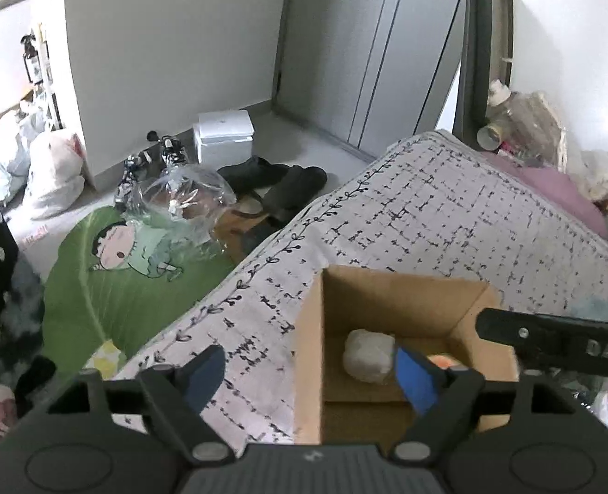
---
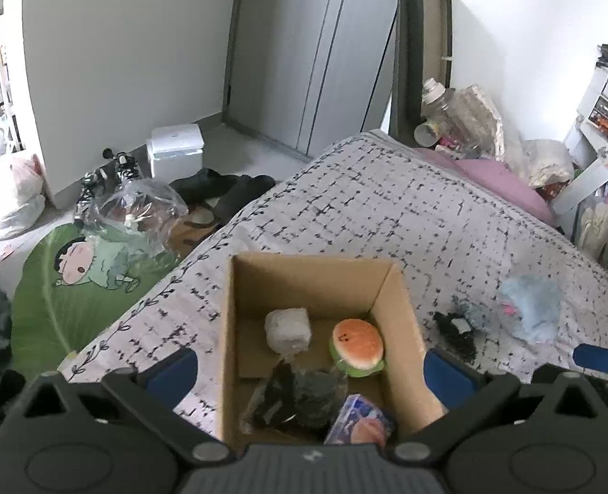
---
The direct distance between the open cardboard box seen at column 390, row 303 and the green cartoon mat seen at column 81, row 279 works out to 91.3 centimetres.
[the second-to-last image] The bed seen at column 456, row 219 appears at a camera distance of 46.6 centimetres.
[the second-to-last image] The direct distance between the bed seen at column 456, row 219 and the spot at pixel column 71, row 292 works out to 93.4 centimetres.
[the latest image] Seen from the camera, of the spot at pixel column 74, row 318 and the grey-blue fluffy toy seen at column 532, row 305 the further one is the spot at pixel column 74, row 318.
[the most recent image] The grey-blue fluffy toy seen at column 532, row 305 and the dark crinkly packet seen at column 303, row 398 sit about 30.2 centimetres from each other.
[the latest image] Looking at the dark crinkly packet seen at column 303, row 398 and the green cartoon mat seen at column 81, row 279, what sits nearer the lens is the dark crinkly packet.
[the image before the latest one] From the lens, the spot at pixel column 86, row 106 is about 87.2 centimetres away.
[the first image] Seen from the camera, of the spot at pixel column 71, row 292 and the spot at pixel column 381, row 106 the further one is the spot at pixel column 381, row 106.
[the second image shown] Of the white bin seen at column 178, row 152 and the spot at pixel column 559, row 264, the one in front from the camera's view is the spot at pixel column 559, row 264.
